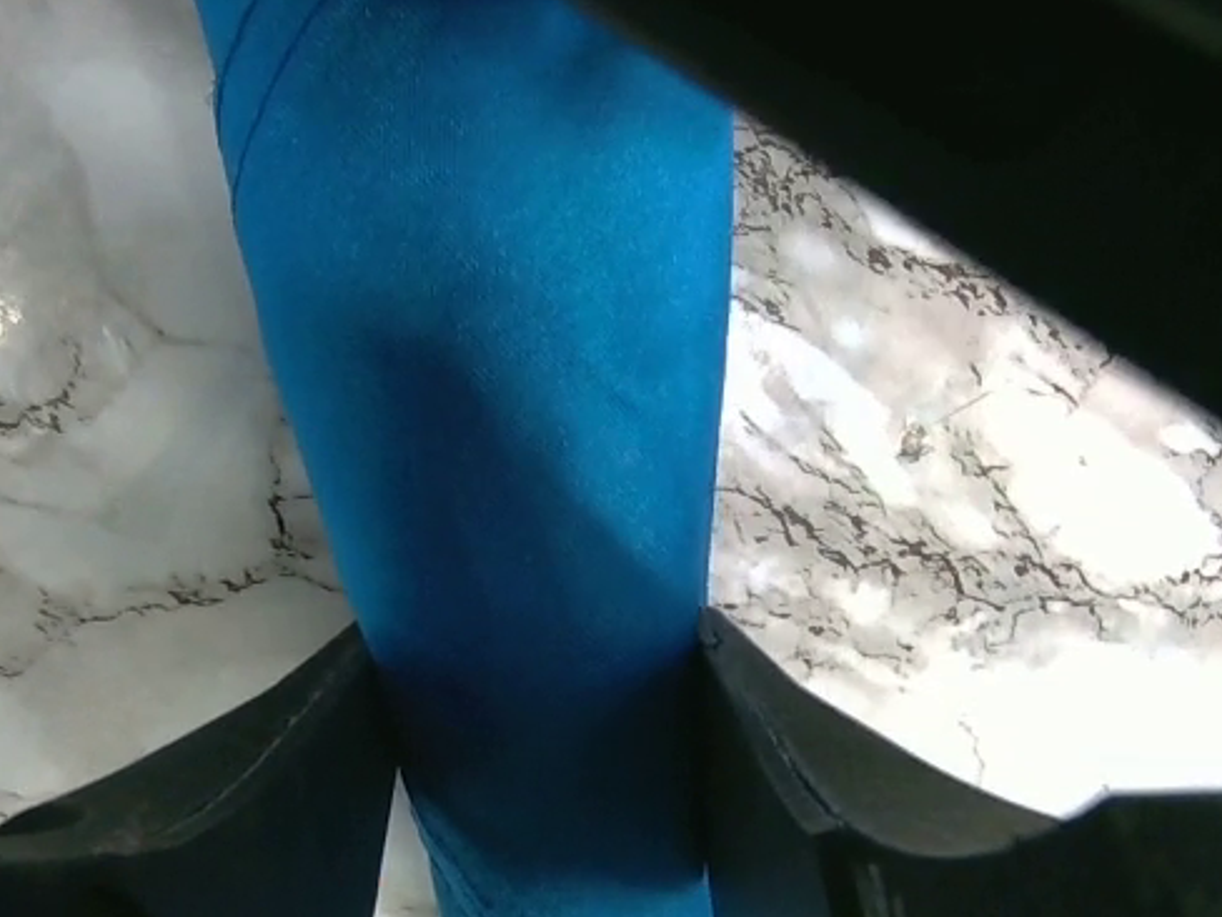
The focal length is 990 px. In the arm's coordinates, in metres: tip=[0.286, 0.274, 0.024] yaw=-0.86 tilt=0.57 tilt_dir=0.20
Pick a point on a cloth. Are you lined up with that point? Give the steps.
Cloth: at (487, 196)
Where the gripper would land: (545, 621)
Offset right in the image: about -0.012 m
Offset up in the image: about 0.064 m
Image right, in the arm's axes = (cos(yaw), sin(yaw)) = (cos(-0.86), sin(-0.86)) = (0.652, -0.758)
Image up, in the arm's axes = (-sin(yaw), cos(yaw)) = (0.758, 0.652)
Move = offset right * image right + offset up * image up = -0.012 * (0.652, -0.758) + 0.064 * (0.758, 0.652) = (0.041, 0.051) m
New position = tip + move = (0.286, 0.274) + (0.041, 0.051) = (0.327, 0.325) m
Distance to move = sqrt(0.041^2 + 0.051^2) = 0.065 m
Lined up (within 0.02 m)? 0.065 >= 0.02, so no
